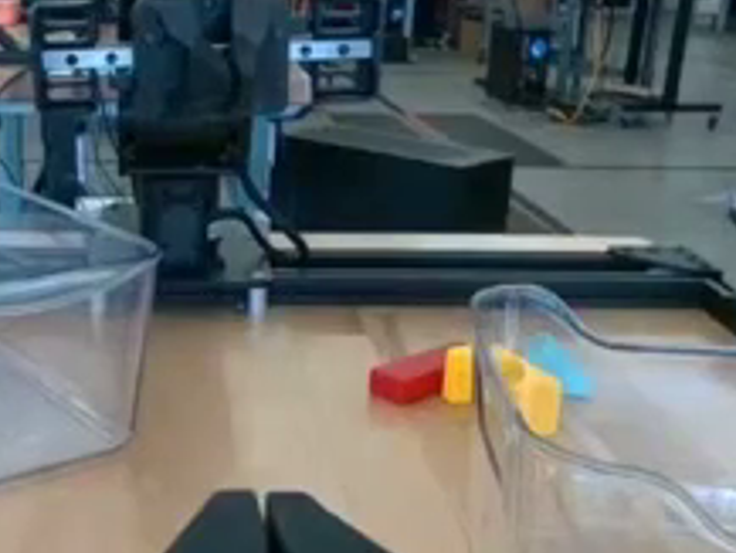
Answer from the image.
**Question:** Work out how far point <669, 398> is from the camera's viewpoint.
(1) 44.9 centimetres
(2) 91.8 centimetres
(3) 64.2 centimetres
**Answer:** (3)

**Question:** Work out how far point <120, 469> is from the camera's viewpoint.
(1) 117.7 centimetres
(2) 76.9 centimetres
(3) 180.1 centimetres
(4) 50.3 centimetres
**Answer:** (4)

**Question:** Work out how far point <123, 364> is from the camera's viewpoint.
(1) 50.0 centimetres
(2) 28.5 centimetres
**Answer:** (1)

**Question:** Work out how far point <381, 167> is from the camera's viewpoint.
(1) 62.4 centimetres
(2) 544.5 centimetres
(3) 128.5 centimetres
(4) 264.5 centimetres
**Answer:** (4)

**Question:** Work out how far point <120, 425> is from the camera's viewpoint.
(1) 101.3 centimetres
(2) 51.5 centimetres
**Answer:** (2)

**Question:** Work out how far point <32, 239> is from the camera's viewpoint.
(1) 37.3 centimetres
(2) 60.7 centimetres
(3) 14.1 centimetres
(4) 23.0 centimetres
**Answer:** (2)

